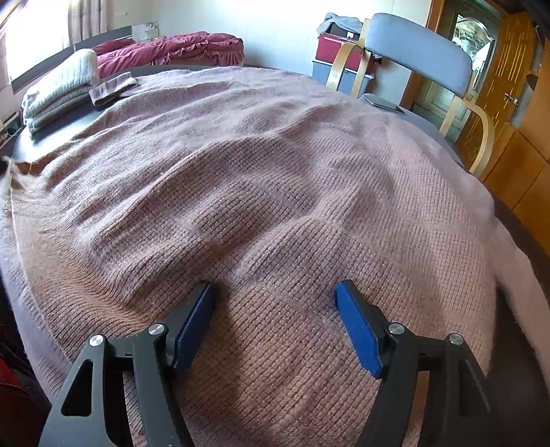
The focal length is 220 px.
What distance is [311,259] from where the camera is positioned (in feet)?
0.412

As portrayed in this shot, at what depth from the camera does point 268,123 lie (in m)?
0.228

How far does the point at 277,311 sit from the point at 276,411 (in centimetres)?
5.1

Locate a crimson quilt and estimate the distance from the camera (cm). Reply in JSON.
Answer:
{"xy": [169, 50], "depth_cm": 93.6}

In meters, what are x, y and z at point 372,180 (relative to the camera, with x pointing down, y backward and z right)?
(-0.040, -0.192, 0.091)

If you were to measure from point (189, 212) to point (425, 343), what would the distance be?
147 millimetres

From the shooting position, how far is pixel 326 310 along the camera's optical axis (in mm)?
110

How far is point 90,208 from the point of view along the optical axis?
0.128m

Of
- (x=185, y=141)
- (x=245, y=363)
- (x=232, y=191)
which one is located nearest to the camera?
(x=245, y=363)

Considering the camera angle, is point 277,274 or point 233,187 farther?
point 233,187

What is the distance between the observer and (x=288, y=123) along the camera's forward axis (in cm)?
23.4

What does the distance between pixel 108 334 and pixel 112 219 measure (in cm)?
7.7

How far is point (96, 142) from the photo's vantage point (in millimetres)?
183

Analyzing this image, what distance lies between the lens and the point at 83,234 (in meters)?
0.113

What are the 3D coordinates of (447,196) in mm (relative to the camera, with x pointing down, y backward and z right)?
(-27, -173, 170)

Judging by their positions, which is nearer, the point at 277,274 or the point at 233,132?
the point at 277,274

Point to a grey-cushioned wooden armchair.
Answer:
(419, 54)

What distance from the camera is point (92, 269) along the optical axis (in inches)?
3.98

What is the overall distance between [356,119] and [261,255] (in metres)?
0.270
